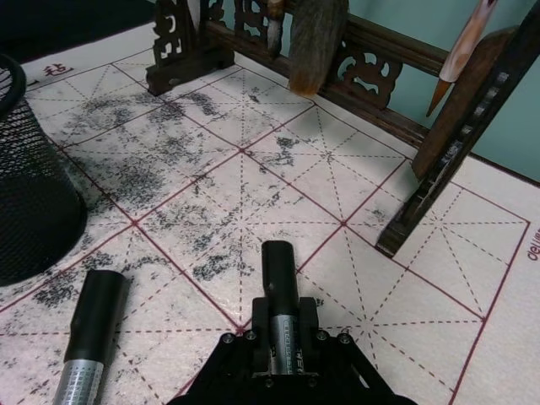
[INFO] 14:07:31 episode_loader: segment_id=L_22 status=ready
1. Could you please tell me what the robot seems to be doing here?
Gripping a marker
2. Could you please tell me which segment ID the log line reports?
L_22
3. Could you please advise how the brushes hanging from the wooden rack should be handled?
Lift them gently by their handles and avoid bending or crushing the bristles.
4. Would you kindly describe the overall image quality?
Fairly clear, slightly grainy
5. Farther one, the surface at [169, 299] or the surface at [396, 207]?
the surface at [396, 207]
